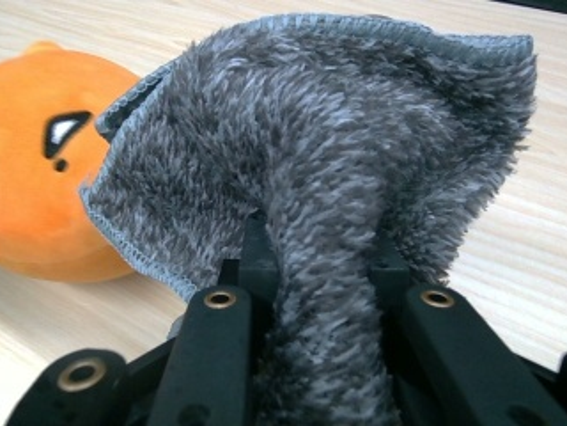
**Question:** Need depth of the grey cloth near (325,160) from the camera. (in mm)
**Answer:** The camera is 78 mm from the grey cloth near (325,160).

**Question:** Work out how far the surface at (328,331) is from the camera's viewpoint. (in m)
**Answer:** Maybe 0.072 m.

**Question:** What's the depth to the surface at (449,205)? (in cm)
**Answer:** I'd say 9.5 cm.

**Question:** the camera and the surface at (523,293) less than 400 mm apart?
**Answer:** yes

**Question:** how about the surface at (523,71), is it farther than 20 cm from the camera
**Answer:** no

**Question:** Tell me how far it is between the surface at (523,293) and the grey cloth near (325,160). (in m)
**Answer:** About 0.198 m, straight-line.

